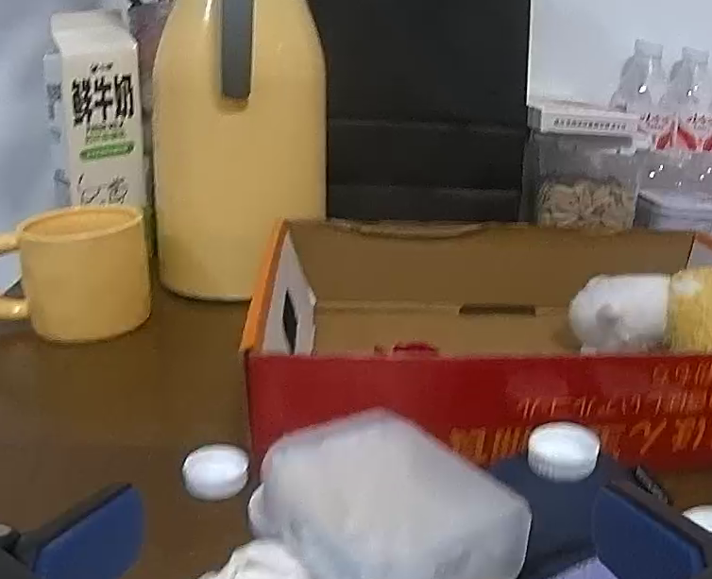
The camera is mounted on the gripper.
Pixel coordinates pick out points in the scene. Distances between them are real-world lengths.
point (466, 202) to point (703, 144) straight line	29 centimetres
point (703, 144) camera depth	70 centimetres
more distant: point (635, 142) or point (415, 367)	point (635, 142)
